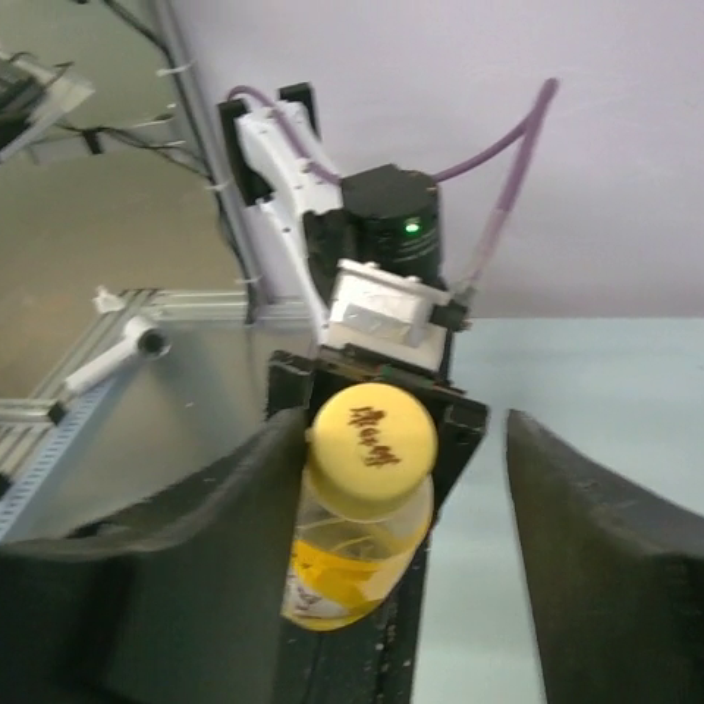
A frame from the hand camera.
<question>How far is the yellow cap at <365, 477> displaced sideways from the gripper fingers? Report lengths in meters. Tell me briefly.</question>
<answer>To be in line with the yellow cap at <365, 477>, the fingertips should slide 0.011m left.</answer>
